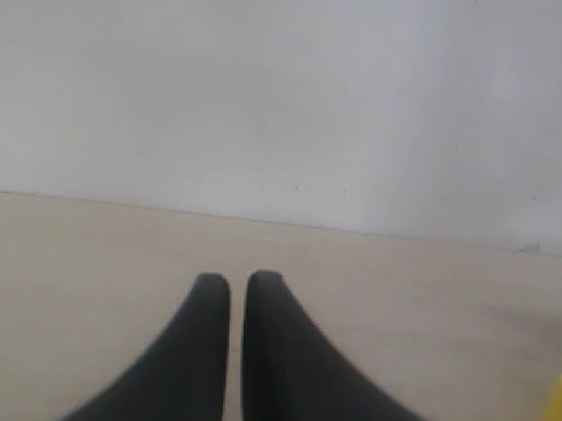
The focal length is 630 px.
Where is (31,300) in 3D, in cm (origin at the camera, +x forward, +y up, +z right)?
(51.1, -7.3, -20.2)

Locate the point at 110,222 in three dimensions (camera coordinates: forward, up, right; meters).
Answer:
(0.667, -0.012, -0.181)

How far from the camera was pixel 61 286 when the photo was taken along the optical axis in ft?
1.766

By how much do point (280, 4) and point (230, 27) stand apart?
56mm

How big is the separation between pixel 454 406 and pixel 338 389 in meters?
0.434

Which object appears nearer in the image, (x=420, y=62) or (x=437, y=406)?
(x=437, y=406)

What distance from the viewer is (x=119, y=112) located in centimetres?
66.8

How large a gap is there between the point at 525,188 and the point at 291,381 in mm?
719

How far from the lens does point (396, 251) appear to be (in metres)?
0.710

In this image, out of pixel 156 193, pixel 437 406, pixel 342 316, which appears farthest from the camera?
pixel 156 193

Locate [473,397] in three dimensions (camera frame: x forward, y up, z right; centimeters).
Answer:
(49.2, -13.8, 14.2)

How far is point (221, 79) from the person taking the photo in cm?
66.2

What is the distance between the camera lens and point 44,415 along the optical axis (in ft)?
1.319

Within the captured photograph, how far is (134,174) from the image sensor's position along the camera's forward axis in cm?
69.9

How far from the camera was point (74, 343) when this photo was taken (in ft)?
1.544

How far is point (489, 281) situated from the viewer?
677 millimetres

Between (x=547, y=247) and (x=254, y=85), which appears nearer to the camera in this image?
(x=254, y=85)

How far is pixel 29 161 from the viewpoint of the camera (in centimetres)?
68.3

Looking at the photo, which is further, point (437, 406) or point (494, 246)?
point (494, 246)

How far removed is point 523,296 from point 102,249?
41.8 cm

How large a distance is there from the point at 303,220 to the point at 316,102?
0.141 meters

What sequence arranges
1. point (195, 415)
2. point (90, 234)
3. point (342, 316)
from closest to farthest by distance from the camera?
point (195, 415) < point (342, 316) < point (90, 234)

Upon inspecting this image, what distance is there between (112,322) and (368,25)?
38.9 centimetres
